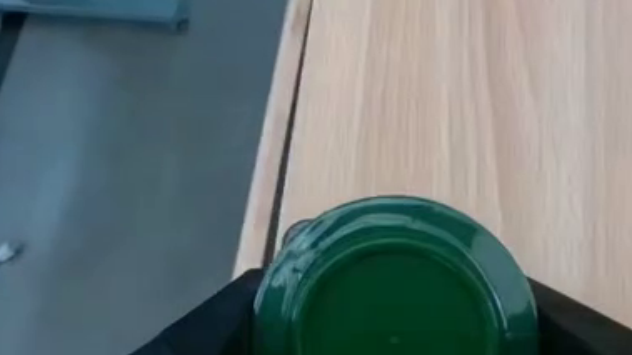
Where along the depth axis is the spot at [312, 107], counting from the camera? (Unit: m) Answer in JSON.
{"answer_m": 0.234}
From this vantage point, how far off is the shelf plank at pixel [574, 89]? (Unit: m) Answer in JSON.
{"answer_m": 0.212}
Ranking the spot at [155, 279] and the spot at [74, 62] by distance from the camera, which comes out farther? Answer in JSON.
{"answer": "spot at [74, 62]"}
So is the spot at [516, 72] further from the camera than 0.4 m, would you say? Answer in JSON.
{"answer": false}
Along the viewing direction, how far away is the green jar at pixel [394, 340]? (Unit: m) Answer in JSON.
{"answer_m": 0.078}
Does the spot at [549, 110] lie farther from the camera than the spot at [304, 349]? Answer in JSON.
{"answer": true}
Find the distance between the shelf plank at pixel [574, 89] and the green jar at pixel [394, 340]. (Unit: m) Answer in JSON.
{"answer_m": 0.172}
